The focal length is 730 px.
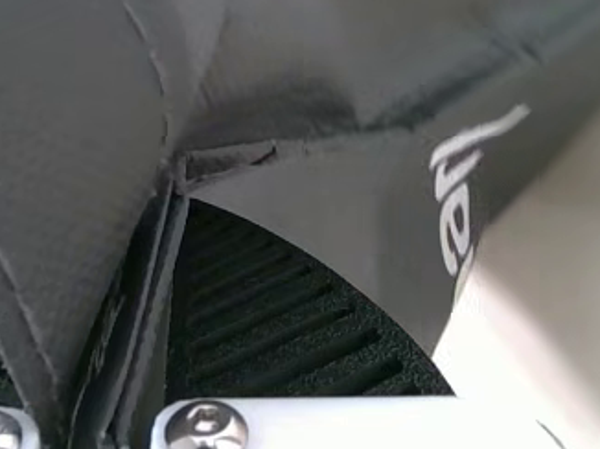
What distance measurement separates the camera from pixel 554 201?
35.9 centimetres

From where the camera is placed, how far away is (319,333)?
8.9cm

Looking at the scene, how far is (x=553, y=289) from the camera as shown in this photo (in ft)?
1.12

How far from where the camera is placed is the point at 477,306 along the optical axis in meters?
0.36

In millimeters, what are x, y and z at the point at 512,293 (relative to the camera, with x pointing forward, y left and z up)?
(355, -96, -31)

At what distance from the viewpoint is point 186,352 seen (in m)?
0.09

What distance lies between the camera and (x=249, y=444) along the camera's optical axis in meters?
0.07

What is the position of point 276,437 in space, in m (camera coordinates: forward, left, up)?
(0.069, 0.002, -0.020)

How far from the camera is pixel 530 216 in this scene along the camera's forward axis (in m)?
0.36

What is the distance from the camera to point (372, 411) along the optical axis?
0.240ft

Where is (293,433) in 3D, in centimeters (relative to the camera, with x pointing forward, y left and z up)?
(7.0, 0.1, -1.9)

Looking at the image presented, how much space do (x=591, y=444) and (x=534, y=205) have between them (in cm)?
11.2

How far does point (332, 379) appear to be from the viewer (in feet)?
0.27
